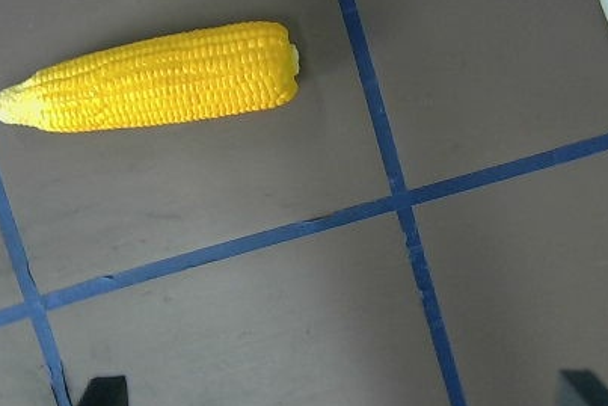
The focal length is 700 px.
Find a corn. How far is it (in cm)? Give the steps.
Pixel: (228, 68)
Opposite edges: (136, 43), (149, 125)
Size in pixels = √((149 − 136)² + (125 − 43)²) = 83 px
True size ≈ 4.7 cm
Depth = focal length × true size ÷ size in pixels = 700 × 4.7 ÷ 83 = 39.6 cm
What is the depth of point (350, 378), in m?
0.44
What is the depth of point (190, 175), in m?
0.43
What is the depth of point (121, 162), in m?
0.43
